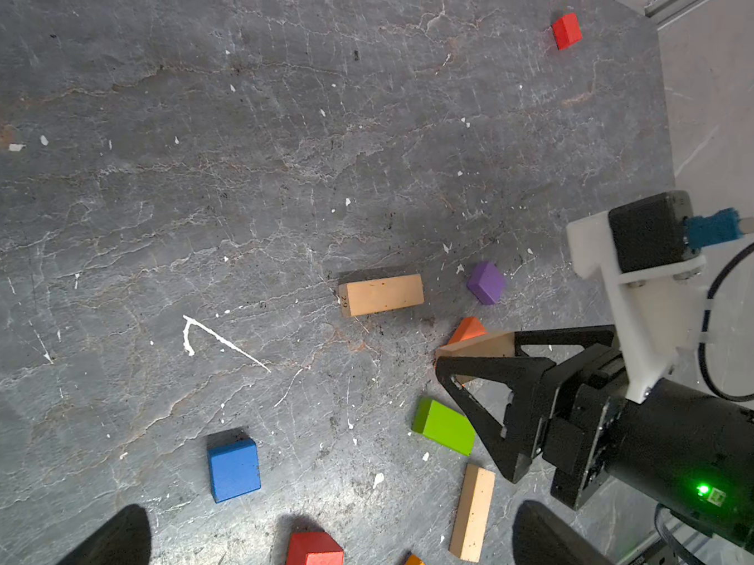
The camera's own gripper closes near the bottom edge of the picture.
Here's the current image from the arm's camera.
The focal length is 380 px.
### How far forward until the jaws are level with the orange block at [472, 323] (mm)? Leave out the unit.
248

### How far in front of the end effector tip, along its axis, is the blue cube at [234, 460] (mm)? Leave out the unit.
118

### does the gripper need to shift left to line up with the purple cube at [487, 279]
no

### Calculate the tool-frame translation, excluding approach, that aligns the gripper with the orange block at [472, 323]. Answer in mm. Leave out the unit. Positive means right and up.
[134, -78]

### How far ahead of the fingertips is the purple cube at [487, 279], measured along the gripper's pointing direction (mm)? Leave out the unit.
275

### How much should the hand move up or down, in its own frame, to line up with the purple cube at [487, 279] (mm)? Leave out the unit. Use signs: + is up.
-48

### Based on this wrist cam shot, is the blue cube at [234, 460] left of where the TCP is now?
yes

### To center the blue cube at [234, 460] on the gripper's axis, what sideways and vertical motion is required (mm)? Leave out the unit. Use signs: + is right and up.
[-62, -102]

